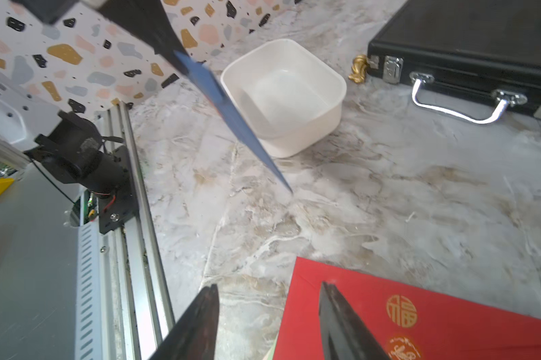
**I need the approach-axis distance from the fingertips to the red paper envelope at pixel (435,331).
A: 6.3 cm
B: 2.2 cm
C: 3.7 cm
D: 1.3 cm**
A

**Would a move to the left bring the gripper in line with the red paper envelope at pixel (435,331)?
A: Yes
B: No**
B

